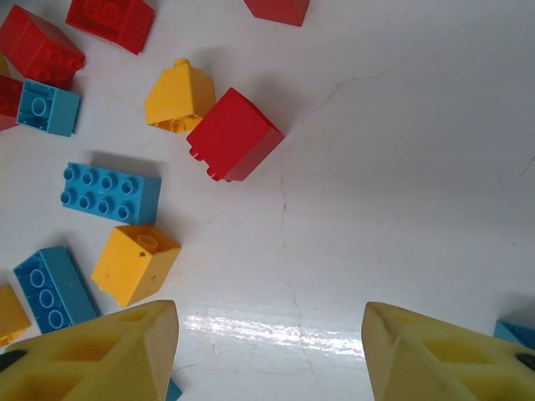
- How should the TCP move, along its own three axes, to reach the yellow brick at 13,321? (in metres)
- The fingertips will meet the yellow brick at 13,321 after a gripper-frame move of 0.199 metres left, 0.126 metres down and 0.114 metres forward.
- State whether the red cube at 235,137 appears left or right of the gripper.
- From the hand's current position, the red cube at 235,137 is to the left.
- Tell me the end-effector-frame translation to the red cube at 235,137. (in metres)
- In the end effector's own frame, reaching the red cube at 235,137 takes a move of 0.018 metres left, 0.024 metres up and 0.100 metres forward.
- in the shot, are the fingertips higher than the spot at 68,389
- Yes.
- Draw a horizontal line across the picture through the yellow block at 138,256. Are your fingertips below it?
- Yes.
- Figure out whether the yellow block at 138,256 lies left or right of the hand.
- In the photo, the yellow block at 138,256 is found to the left of the gripper.
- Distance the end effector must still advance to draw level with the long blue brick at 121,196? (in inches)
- Depth-wise, along the approach, the long blue brick at 121,196 lies in front of the fingers by 4.7 inches.
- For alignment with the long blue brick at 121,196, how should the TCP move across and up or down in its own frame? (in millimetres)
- To line the gripper up with the long blue brick at 121,196 in its own frame, it should move 95 millimetres left and 20 millimetres down.
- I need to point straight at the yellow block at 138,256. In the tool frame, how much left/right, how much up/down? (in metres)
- The sideways and vertical offset from the gripper's axis to the yellow block at 138,256 is 0.077 metres left and 0.044 metres down.
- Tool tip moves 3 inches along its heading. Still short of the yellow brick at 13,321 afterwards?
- Yes
